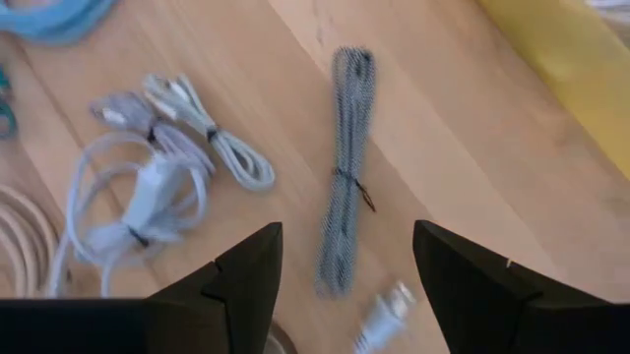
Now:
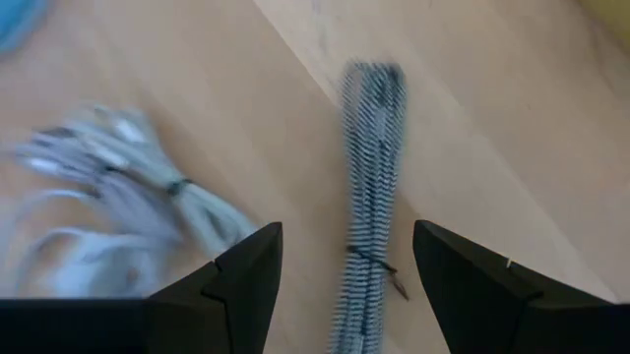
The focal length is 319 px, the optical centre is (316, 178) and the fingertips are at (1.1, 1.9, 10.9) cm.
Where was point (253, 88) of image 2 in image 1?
[269, 65]
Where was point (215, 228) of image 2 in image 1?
[240, 163]
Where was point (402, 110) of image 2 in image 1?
[372, 82]
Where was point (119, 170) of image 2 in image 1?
[170, 120]
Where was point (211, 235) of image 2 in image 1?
[237, 168]
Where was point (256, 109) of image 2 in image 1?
[271, 80]
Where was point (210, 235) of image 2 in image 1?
[236, 168]
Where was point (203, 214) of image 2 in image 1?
[232, 153]
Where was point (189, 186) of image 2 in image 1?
[222, 132]
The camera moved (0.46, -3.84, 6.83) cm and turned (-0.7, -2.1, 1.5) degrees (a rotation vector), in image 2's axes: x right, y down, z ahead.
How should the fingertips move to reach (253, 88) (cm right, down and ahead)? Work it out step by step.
Same point in image 1: (269, 65)
Lens distortion: small
With the camera's turn undone = (269, 65) rotated by (0.7, 2.1, -1.5) degrees = (278, 62)
Disparity in y = 62 - 88 = -26 px
Pixels from centre = 62 - 178 = -116 px
Depth = (focal length × move down - pixels from centre × move ahead) / disparity = (319 × (-3.84) - (-116) × 6.83) / (-26) = (-1224.96 - (-792.28)) / (-26) = -432.68 / (-26) = 16.6 cm
Right of the camera = (x - centre x) × depth / focal length = (253 - 316) × 16.6 / 319 = -3.3 cm
Down from the camera = (y - centre y) × depth / focal length = (88 - 178) × 16.6 / 319 = -4.7 cm
From the fingertips = (right, down, depth) - fingertips = (-3.3, -4.7, 16.6) - (1.1, 1.9, 10.9) = (-4.4, -6.6, 5.7) cm
Between the fingers? no
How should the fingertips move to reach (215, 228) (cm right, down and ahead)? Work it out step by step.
Same point in image 1: (240, 163)
Lens distortion: small
With the camera's turn undone = (240, 163) rotated by (0.7, 2.1, -1.5) degrees = (252, 161)
Disparity in y = 161 - 228 = -67 px
Pixels from centre = 161 - 178 = -17 px
Depth = (focal length × move down - pixels from centre × move ahead) / disparity = (319 × (-3.84) - (-17) × 6.83) / (-67) = (-1224.96 - (-116.11)) / (-67) = -1108.85 / (-67) = 16.5 cm
Right of the camera = (x - centre x) × depth / focal length = (215 - 316) × 16.5 / 319 = -5.2 cm
Down from the camera = (y - centre y) × depth / focal length = (228 - 178) × 16.5 / 319 = 2.6 cm
From the fingertips = (right, down, depth) - fingertips = (-5.2, 2.6, 16.5) - (1.1, 1.9, 10.9) = (-6.3, 0.7, 5.6) cm
Between the fingers? no
